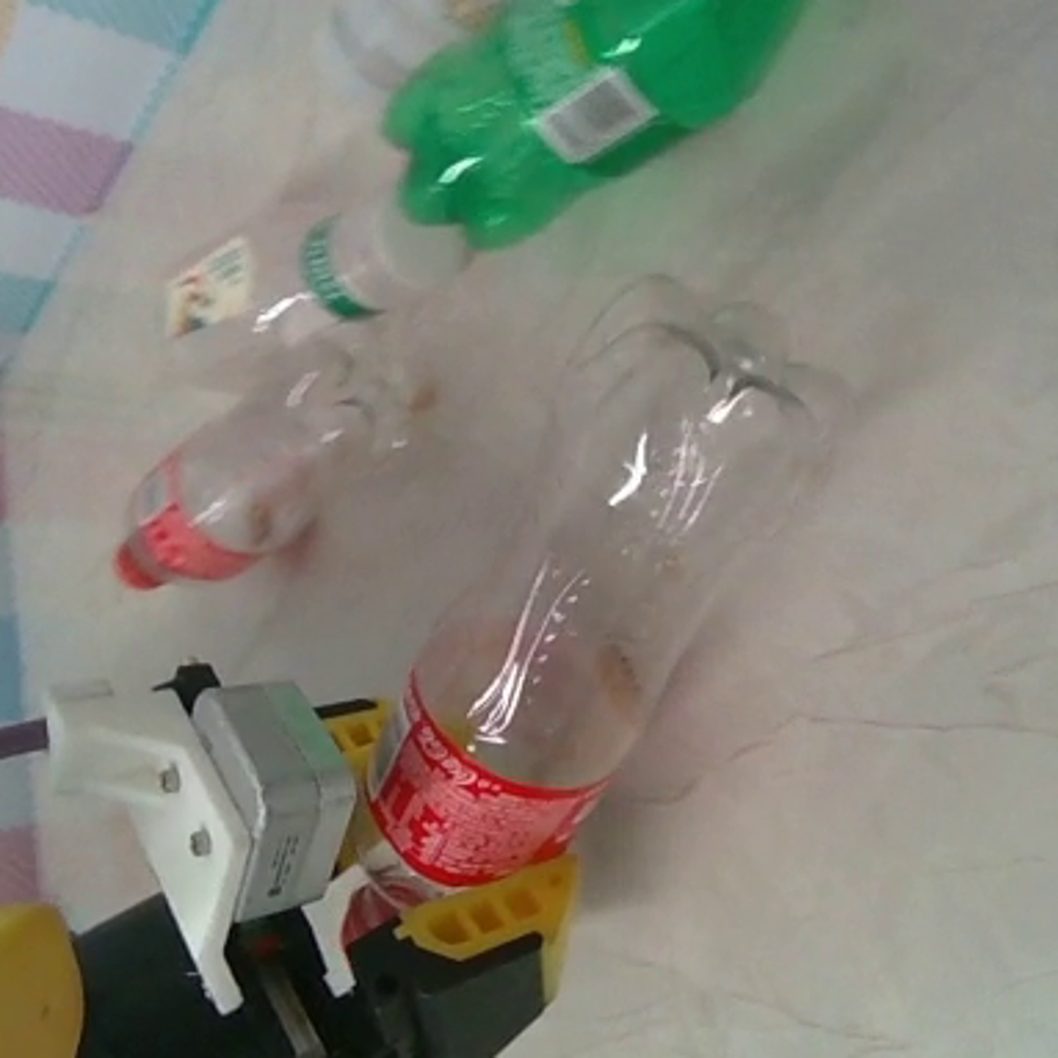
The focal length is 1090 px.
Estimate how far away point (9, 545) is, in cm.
86.6
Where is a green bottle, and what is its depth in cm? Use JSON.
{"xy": [653, 26], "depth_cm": 27.3}
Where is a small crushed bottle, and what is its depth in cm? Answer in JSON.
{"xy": [683, 446], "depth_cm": 22.7}
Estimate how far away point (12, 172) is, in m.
0.717
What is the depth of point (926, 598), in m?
0.267
